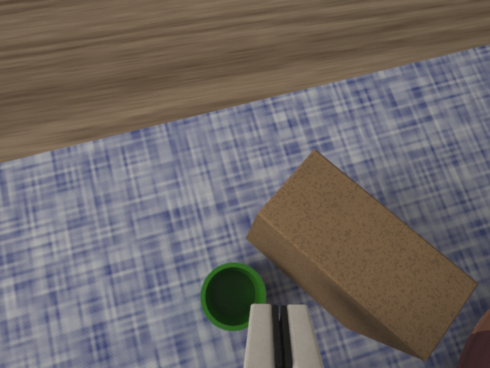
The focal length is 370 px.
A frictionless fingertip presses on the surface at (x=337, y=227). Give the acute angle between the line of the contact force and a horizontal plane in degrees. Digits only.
90

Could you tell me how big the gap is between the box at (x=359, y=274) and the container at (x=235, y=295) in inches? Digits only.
0.4

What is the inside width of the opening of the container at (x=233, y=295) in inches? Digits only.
1.0

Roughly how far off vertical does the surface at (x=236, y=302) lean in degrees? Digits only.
90

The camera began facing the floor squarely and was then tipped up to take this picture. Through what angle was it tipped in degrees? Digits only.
15

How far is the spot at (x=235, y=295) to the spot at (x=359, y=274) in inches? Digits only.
3.5

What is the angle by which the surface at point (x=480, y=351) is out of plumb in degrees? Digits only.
72

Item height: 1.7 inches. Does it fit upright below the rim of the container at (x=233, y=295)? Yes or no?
no

